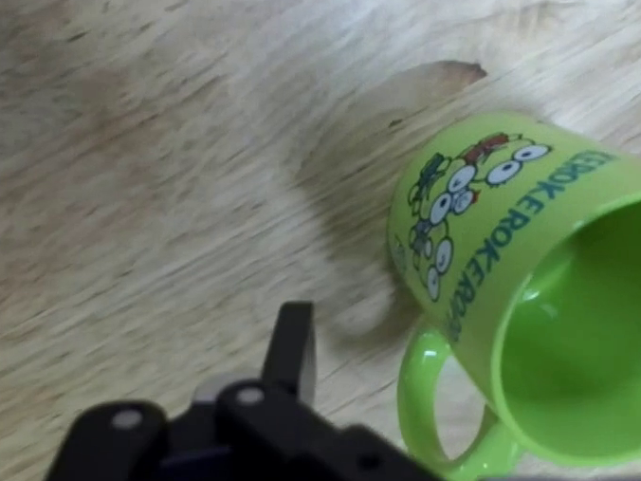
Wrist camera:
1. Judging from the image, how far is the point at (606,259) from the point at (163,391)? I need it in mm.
Around 173mm.
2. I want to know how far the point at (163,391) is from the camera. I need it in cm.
26.5cm, roughly.
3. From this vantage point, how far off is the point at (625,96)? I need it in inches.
10.2in or so.
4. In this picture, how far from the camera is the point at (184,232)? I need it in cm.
Maybe 24.4cm.
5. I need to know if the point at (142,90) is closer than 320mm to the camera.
Yes
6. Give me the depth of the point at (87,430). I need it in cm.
The camera is 10.8cm from the point at (87,430).
